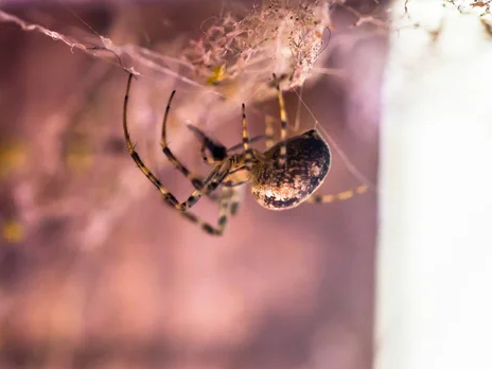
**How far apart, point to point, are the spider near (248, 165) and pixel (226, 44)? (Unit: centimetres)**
1.1 cm

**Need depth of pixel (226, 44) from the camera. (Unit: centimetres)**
4.1 cm

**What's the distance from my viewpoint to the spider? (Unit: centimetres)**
4.8 cm

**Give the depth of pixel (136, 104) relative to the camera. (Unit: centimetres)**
6.4 cm

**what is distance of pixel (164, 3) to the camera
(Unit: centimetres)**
6.7 cm

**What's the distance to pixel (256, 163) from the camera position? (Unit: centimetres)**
4.8 cm

